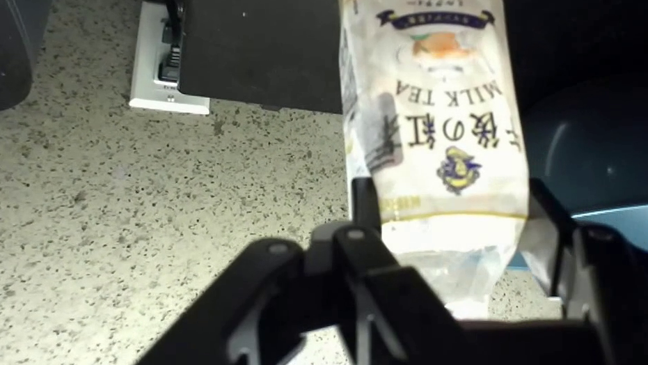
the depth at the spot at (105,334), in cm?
41.6 cm
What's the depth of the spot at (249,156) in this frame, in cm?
49.5 cm
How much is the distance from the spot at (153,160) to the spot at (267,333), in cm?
38.2 cm
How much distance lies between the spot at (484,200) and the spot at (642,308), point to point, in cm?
5.8 cm
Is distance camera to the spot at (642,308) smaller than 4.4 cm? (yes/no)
no
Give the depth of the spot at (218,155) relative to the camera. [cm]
48.5 cm
